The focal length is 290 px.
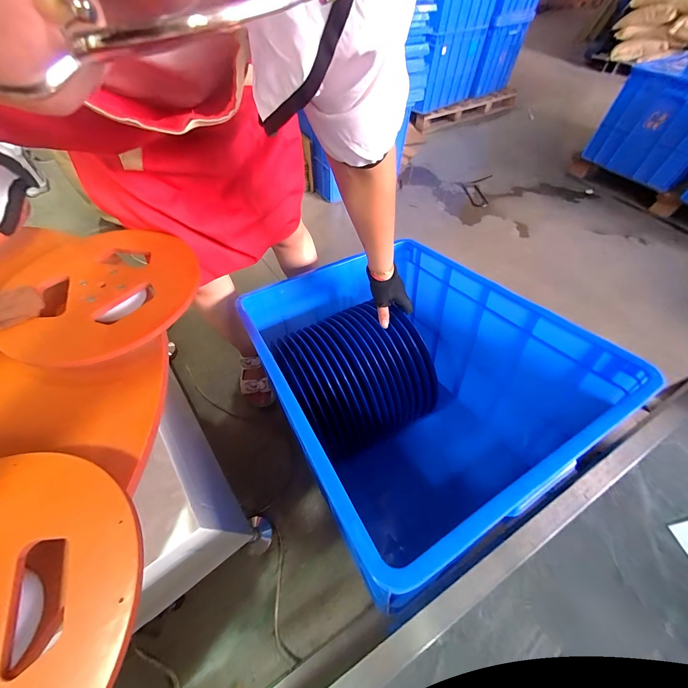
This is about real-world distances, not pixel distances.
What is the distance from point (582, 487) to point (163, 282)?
2.150 feet

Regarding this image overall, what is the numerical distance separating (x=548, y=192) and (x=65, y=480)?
229.9cm

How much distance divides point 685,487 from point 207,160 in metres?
0.794

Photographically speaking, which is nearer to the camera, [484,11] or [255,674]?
[255,674]

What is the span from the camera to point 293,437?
0.816 metres

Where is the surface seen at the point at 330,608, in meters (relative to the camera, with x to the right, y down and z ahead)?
(-0.029, 0.557, 0.613)

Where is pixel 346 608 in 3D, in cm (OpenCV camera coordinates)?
(0.6, 55.3, 60.9)

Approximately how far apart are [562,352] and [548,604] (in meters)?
0.374

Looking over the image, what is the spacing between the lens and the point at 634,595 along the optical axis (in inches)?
12.44

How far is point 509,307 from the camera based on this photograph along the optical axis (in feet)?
1.885

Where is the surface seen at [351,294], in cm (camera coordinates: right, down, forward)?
(1.9, -13.3, 78.6)

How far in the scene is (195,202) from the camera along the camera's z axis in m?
0.507

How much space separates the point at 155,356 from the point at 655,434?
2.374ft

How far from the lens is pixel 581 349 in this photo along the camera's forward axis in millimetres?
486

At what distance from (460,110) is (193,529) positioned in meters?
2.761

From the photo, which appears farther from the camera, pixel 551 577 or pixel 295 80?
pixel 551 577

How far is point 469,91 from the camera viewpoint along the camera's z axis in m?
2.020

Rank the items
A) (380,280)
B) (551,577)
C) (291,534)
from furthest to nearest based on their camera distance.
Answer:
(291,534) > (380,280) > (551,577)

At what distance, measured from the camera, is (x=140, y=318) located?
421mm

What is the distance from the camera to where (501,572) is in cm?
32.6

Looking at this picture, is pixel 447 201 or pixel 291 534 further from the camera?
pixel 447 201

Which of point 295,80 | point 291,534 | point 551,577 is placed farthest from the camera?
point 291,534

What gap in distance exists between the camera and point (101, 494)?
28.6cm
